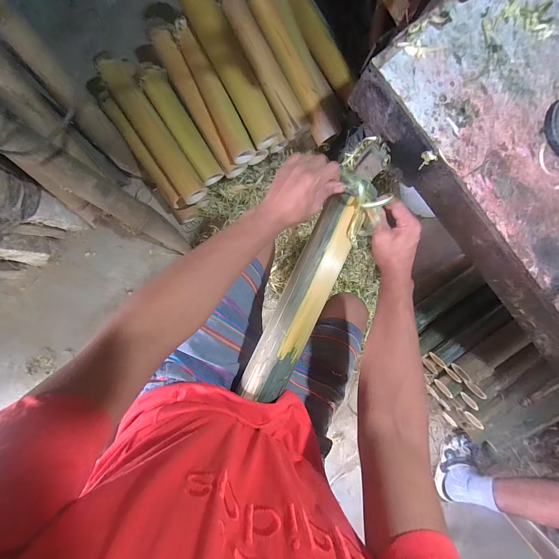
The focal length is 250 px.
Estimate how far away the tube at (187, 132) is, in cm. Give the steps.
Opposite edges: (144, 63), (214, 183)
True size: about 39.8 cm
Size in pixels = sqrt((214 - 144)^2 + (183 - 63)^2) = 139 px
Distance from the camera = focal length * true size / size in pixels = 250 * 39.8 / 139 = 71.6 cm
